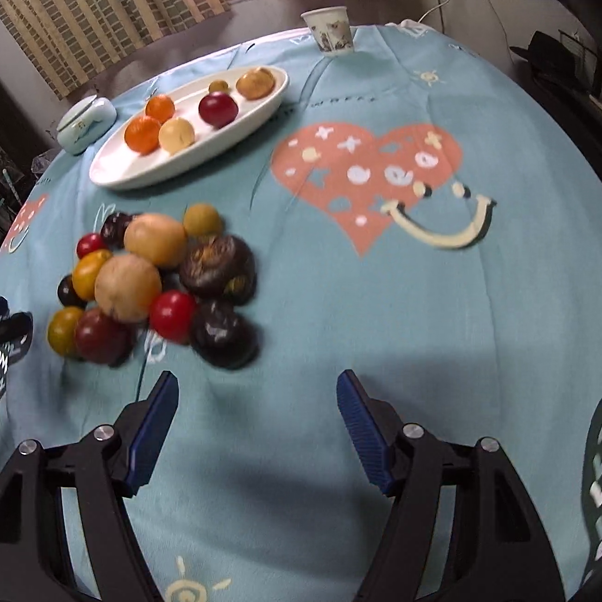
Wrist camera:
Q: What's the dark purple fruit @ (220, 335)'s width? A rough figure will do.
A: 4 centimeters
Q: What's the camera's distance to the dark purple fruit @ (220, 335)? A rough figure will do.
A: 13 centimeters
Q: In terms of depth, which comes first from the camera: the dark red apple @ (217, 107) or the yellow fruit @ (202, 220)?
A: the yellow fruit
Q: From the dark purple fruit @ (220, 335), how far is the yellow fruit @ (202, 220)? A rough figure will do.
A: 8 centimeters
